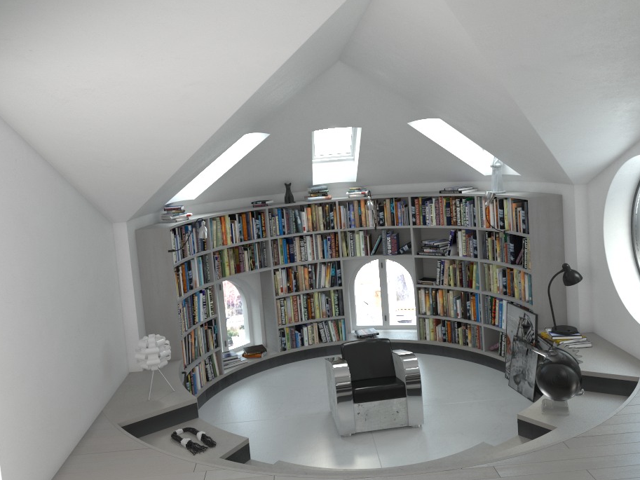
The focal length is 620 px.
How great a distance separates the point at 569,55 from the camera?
12.0ft

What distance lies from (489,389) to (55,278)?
4.61 meters

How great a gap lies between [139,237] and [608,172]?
4.49 m

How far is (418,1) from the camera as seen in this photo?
3.22 metres

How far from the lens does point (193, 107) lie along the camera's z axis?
151 inches

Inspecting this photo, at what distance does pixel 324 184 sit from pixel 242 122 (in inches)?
131

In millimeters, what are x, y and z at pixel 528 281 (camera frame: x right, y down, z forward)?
(2206, 434, 6650)

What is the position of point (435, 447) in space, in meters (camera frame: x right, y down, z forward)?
(1.02, 1.84, 5.64)

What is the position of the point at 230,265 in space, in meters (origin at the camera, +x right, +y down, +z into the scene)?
(-1.09, 0.31, 7.55)

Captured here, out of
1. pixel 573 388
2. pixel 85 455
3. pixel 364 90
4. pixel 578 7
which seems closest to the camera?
pixel 578 7

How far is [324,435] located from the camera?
602cm

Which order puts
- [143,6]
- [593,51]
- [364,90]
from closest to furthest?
[143,6] → [593,51] → [364,90]

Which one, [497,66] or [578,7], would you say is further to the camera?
[497,66]

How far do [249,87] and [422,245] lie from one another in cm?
492

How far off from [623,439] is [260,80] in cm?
325

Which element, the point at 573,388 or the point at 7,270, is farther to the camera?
the point at 573,388

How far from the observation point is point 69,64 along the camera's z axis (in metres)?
3.25

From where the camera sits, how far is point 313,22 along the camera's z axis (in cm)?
311

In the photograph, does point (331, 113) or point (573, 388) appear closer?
point (573, 388)

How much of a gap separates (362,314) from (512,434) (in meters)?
26.9

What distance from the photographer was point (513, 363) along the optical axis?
268 inches

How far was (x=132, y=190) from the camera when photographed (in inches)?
202

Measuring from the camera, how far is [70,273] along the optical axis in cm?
471
